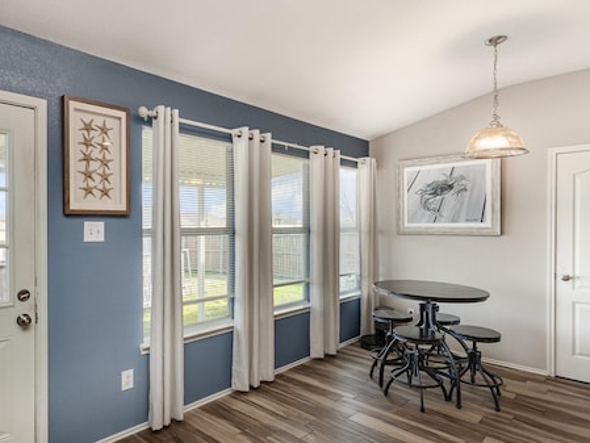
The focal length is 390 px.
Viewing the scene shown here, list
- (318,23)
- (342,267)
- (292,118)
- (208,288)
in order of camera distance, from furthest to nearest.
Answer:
(342,267) → (292,118) → (208,288) → (318,23)

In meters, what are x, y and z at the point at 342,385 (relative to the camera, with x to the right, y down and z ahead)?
(0.38, 1.38, 3.27)

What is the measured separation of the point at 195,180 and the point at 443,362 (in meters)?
2.79

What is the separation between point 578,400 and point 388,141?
2.95 m

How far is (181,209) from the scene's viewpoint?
8.95 ft

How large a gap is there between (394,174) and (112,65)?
3.28 m

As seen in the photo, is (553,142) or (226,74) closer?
(226,74)

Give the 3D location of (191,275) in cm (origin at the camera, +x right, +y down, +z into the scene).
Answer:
(-79, 41, 282)

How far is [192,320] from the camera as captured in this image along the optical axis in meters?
2.87

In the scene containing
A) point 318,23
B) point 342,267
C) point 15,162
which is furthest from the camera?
point 342,267

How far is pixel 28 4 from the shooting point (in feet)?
5.72

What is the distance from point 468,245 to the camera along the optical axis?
4.14 metres

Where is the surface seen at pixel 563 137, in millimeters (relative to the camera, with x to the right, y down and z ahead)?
(2328, -735, 3718)

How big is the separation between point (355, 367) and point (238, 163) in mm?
2201

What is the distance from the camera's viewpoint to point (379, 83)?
3416mm

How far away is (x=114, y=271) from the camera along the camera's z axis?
227 cm

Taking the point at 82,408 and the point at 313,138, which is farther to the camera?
the point at 313,138

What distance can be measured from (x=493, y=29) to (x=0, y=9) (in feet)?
9.71

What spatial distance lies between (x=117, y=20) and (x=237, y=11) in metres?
0.66

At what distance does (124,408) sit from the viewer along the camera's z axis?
2.31 meters

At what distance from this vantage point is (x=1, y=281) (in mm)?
1817

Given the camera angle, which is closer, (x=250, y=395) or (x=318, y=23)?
(x=318, y=23)

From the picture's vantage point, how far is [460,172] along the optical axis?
415 cm
